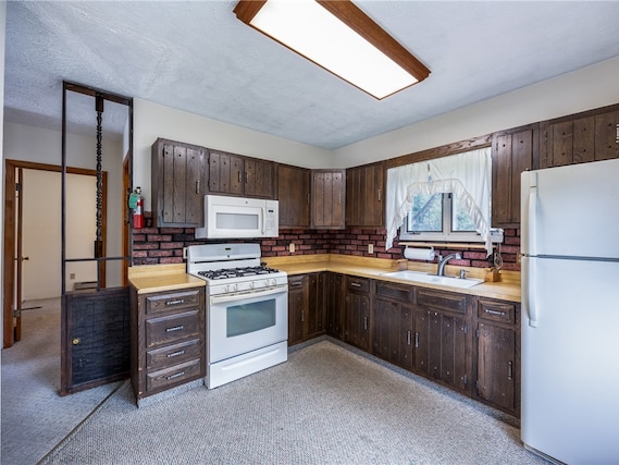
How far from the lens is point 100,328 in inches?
100

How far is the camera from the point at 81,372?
8.09ft

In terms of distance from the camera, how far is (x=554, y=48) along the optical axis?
1803 mm

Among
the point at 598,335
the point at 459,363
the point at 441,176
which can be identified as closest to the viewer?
the point at 598,335

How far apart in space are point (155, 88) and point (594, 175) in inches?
125

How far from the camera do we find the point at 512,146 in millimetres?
2182

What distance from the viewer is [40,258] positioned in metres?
5.10

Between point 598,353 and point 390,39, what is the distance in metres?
2.11

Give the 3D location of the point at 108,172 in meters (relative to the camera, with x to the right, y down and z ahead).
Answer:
(-2.64, -0.79, 3.88)

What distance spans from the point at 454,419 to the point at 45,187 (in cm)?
675

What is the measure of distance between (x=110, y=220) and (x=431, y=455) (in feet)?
14.7

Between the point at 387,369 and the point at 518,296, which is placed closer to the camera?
the point at 518,296

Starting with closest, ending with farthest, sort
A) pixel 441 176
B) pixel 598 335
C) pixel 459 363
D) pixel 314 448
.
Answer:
pixel 598 335 → pixel 314 448 → pixel 459 363 → pixel 441 176

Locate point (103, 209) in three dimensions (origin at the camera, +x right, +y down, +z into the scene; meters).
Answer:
(-2.82, -0.31, 4.05)

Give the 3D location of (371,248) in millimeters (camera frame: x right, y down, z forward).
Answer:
(812, 211, 3642)

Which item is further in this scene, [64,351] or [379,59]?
[64,351]

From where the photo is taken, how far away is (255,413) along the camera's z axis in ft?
7.02

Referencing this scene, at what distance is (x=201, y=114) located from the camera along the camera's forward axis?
10.0 ft

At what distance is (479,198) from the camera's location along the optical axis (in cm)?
246

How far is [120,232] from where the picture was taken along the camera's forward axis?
4.16 metres

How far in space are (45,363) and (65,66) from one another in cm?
272

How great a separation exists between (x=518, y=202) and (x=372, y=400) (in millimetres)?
1941

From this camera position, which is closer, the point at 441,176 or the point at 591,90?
the point at 591,90
